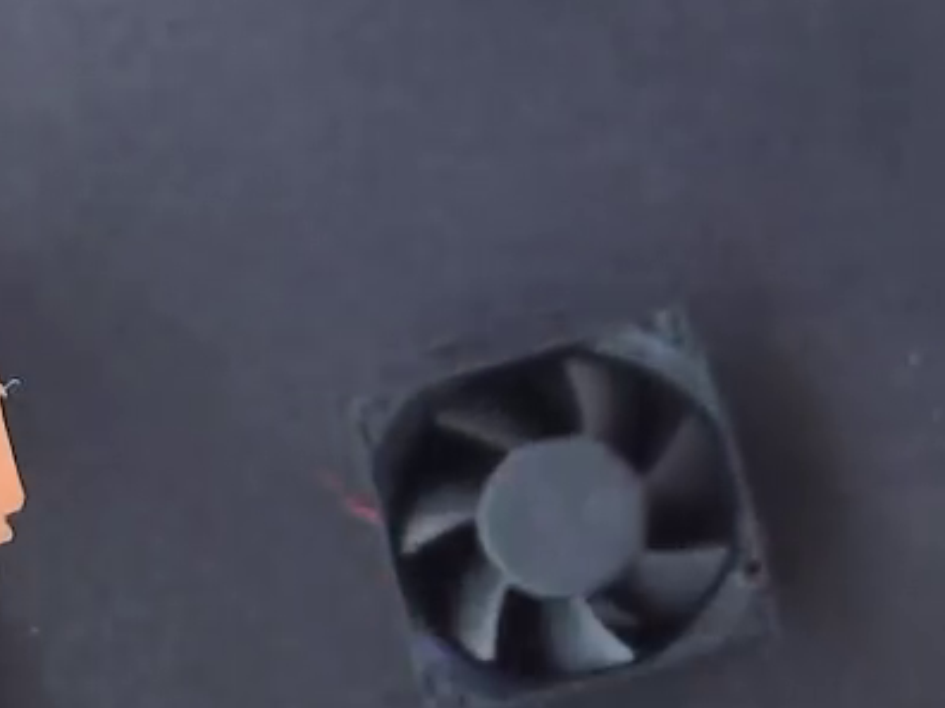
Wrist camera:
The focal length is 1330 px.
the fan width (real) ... 90 mm.
